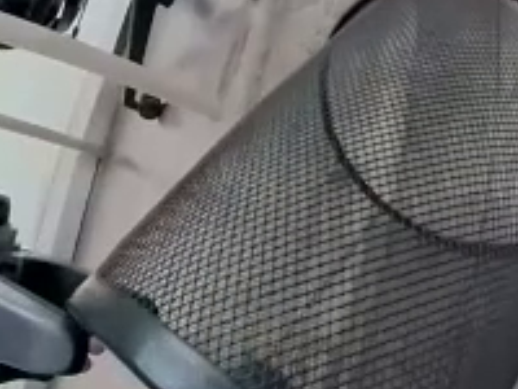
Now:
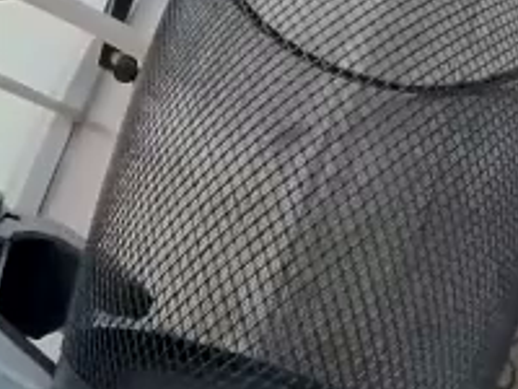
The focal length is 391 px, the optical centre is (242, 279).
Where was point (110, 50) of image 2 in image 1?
[132, 92]
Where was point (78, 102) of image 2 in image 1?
[99, 137]
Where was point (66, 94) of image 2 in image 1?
[86, 131]
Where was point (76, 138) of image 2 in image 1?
[103, 173]
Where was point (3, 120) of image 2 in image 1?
[26, 162]
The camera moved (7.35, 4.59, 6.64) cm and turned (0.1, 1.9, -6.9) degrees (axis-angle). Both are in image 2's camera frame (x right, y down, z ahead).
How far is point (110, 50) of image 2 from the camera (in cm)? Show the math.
Match in image 1: (132, 92)
Lens distortion: too large to triangulate
Estimated depth ≈ 85.3 cm
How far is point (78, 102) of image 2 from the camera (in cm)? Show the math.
Match in image 1: (99, 137)
Lens distortion: too large to triangulate
Estimated depth ≈ 117.8 cm
